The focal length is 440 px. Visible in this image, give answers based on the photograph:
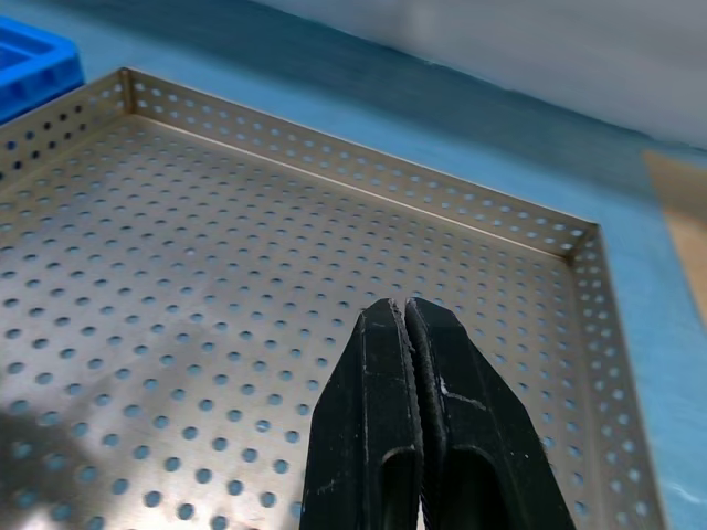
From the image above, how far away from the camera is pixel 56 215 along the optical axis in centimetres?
27.4

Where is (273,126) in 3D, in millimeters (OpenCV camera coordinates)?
(-59, -111, 350)

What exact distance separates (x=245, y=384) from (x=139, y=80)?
267mm

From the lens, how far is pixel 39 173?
0.963 ft

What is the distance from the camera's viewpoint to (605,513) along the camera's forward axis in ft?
0.678

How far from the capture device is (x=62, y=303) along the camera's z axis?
0.233 meters

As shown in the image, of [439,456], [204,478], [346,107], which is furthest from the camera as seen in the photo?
[346,107]

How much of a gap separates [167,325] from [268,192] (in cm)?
13.8

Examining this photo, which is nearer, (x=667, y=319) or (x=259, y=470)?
(x=259, y=470)

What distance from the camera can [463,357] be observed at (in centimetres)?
7.3

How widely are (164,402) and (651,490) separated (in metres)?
0.234

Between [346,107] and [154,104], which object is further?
[346,107]

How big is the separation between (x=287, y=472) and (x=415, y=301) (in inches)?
5.78

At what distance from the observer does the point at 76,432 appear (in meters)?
0.190

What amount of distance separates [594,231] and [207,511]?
0.315m

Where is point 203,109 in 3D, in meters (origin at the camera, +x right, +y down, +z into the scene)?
(-0.116, -0.126, 0.353)

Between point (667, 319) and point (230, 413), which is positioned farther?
point (667, 319)

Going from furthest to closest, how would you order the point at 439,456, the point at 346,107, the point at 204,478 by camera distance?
the point at 346,107 → the point at 204,478 → the point at 439,456

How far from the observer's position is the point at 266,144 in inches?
14.10

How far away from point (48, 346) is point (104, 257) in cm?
6.4

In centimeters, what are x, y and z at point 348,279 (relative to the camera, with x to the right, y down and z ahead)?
(0.1, 1.1, 28.9)

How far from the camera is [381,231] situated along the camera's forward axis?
33.1 cm

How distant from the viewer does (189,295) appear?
0.255 meters
